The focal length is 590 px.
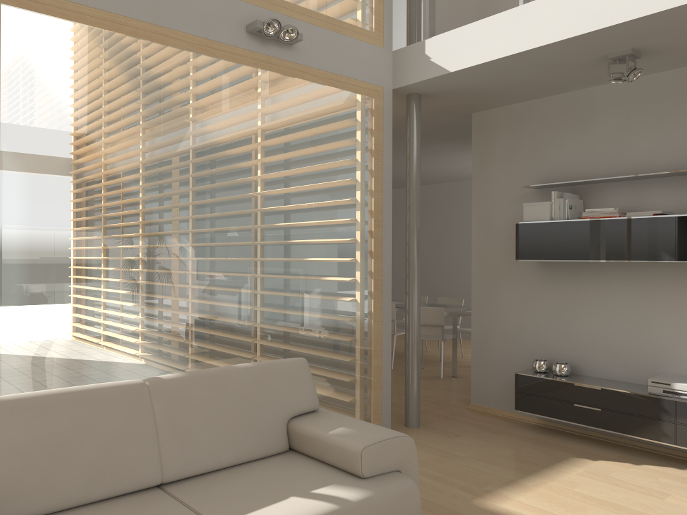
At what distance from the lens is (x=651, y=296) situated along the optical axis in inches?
168

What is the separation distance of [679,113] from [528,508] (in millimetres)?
2856

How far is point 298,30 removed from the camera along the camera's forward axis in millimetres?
3863

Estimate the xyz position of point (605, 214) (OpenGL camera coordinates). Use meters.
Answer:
(1.88, 0.30, -4.26)

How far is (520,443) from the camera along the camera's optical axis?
4.41m

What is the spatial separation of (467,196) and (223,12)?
707cm

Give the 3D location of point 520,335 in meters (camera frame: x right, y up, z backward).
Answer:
(1.51, -0.67, -5.07)

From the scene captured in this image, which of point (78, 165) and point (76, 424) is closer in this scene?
point (76, 424)

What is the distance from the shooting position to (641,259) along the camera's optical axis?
403 centimetres

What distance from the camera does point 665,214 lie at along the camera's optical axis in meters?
4.04

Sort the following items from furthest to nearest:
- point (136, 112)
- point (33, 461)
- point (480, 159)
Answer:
point (480, 159) → point (136, 112) → point (33, 461)

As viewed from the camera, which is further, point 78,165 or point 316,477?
point 78,165

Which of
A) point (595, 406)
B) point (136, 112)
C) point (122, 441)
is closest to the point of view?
point (122, 441)

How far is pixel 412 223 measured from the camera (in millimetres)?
4788

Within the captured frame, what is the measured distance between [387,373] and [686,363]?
210 cm

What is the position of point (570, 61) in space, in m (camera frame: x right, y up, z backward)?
(1.53, 1.32, -4.00)

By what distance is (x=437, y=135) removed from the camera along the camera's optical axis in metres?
6.42

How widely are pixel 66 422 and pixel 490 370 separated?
385 centimetres

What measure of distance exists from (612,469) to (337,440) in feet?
7.35

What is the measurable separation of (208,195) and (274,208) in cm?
49

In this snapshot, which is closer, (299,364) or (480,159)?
(299,364)

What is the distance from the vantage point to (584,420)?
4.33 m

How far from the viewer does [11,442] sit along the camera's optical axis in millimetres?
2143
